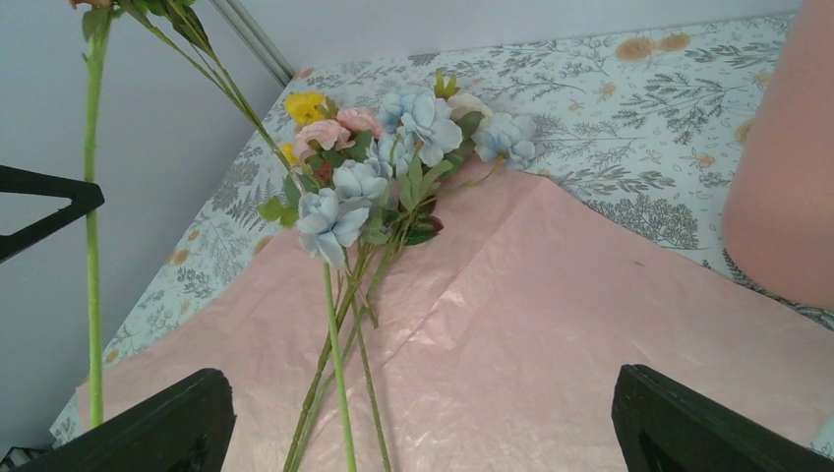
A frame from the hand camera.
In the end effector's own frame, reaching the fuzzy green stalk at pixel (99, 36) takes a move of 237 millimeters left, 75 millimeters up and 254 millimeters forward.
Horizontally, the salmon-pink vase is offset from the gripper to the right.
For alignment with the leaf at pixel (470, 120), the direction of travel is right.
